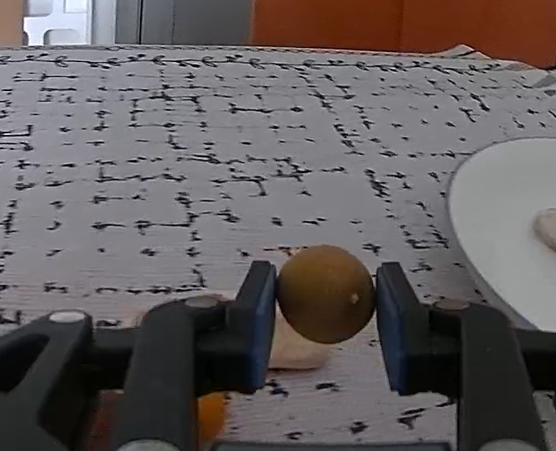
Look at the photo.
Is the surface at <383, 417> nearer to the camera than the surface at <10, 28>, or the other way round?
=> The surface at <383, 417>.
Is the surface at <112, 63> nearer to the camera than the surface at <86, 34>, or the other way round?
=> The surface at <112, 63>.
Is the surface at <152, 123> nearer to the camera than the surface at <27, 247>, or the other way round?
=> The surface at <27, 247>.
Determine whether the surface at <279, 88> is located at a distance greater than 0.23 m from the camera. Write 1 for yes and 0 for no.
=> 1
